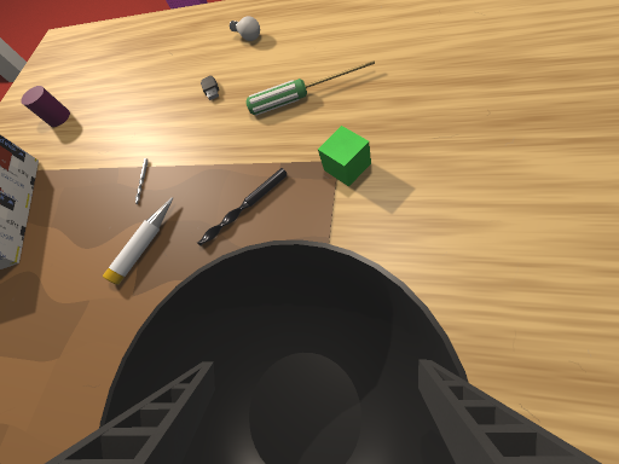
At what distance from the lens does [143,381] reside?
0.205 meters

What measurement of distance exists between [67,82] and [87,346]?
389mm

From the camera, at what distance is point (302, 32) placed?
0.410 metres

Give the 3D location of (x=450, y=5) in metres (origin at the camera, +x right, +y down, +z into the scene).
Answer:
(0.154, -0.248, 0.374)

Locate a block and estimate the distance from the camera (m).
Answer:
(345, 155), 0.278 m

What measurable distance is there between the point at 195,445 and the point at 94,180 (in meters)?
0.298

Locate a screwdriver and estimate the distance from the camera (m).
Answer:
(287,93), 0.347 m

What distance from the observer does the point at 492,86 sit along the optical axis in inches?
12.37

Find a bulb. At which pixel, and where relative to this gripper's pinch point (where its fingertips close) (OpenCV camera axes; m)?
(246,28), offset (-0.078, -0.302, 0.256)

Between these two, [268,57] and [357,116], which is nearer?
[357,116]

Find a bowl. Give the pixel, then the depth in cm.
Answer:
(295, 359), 24.3 cm

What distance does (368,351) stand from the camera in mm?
225

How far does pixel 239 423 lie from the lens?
0.757 feet

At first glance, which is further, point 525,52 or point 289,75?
point 289,75

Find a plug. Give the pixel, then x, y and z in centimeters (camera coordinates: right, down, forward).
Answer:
(209,87), at (-11.3, -16.4, 38.9)

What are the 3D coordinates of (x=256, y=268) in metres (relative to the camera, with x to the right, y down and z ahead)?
(-0.034, 0.024, 0.223)

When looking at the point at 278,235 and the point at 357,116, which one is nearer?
the point at 278,235

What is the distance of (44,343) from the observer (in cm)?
29.9

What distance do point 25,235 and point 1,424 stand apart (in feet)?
0.601

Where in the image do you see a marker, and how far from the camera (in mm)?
(136, 245), 306 mm

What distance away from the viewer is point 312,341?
0.243m

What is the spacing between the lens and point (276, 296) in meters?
0.239

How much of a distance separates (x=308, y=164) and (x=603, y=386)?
261mm
